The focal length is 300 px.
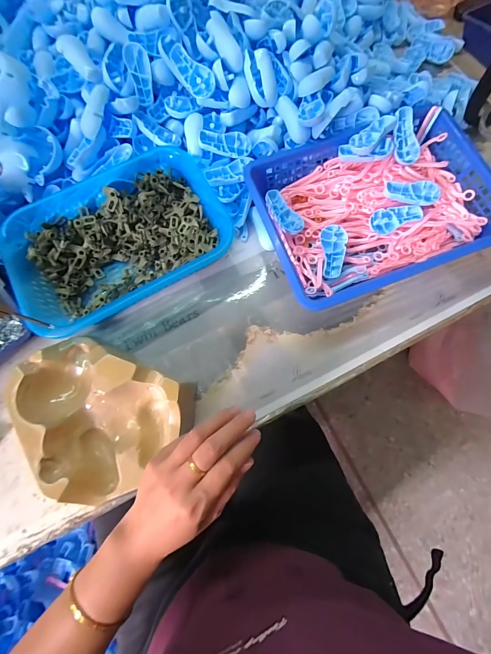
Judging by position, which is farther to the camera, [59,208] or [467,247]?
[59,208]

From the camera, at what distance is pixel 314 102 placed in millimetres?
362

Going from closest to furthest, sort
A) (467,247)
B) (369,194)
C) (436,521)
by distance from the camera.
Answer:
(467,247)
(369,194)
(436,521)

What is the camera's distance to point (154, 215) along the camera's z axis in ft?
1.308

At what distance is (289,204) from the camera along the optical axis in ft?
1.310

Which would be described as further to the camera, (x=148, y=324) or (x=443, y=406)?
(x=443, y=406)

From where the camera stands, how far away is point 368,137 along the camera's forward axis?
1.192 ft

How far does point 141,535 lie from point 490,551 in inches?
44.70

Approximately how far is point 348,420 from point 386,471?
18.4 cm

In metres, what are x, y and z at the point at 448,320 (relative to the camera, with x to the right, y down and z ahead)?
(0.261, -0.009, 0.371)

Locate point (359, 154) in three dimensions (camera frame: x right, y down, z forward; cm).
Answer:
(14.8, -22.5, 36.8)

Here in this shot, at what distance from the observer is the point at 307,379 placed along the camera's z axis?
0.366 meters

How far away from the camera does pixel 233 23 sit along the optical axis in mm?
385

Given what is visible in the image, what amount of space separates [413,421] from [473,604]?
0.500 metres

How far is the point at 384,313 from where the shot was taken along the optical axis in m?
0.377

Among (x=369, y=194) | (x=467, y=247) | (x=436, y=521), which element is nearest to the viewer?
(x=467, y=247)

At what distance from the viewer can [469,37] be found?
1.532ft

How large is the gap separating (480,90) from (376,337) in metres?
0.328

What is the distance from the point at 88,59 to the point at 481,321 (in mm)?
1047

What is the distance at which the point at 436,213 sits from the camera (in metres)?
0.379

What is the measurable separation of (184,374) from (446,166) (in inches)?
17.75

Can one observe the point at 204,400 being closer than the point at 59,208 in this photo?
Yes

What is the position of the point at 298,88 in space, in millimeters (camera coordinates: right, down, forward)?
(70, -317, 376)
